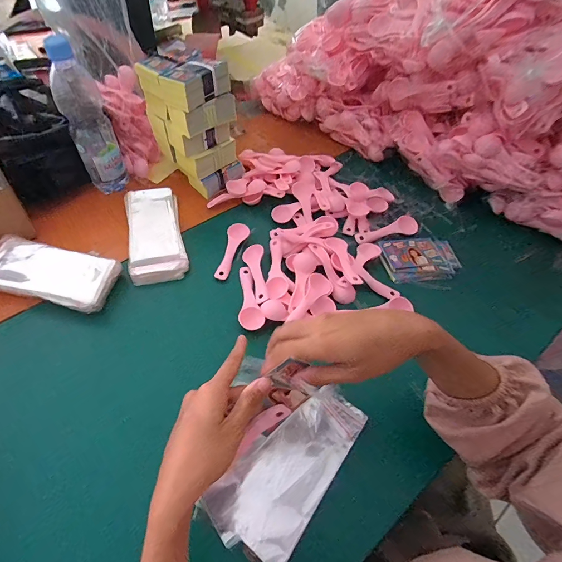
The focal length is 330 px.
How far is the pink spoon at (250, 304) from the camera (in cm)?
48.0
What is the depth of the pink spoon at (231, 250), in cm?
53.6
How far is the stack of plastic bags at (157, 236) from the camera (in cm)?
55.5
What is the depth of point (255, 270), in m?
0.49
